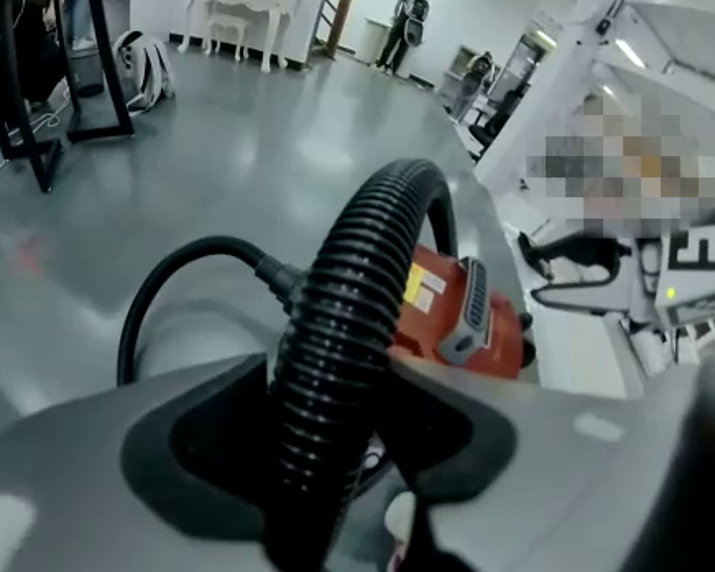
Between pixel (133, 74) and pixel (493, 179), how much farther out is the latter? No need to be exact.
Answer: 1.0 m.
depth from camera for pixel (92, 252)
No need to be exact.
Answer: 0.5 m.
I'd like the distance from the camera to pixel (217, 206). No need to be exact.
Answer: 0.7 m.
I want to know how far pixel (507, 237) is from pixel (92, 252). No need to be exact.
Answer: 1.9 m.
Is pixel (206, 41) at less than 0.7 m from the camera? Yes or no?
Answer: No.
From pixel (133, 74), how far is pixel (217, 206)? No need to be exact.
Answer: 0.9 m.
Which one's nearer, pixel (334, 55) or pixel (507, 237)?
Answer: Pixel (507, 237).
